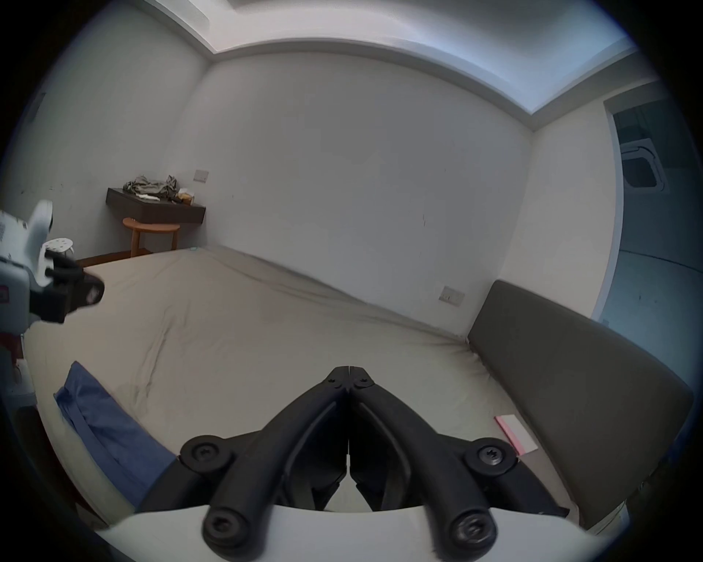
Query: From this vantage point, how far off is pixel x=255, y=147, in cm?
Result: 124.4
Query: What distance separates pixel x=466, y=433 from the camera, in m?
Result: 0.478
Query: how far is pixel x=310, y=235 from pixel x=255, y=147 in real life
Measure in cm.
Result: 83.4
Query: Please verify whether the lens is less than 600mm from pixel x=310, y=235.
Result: No
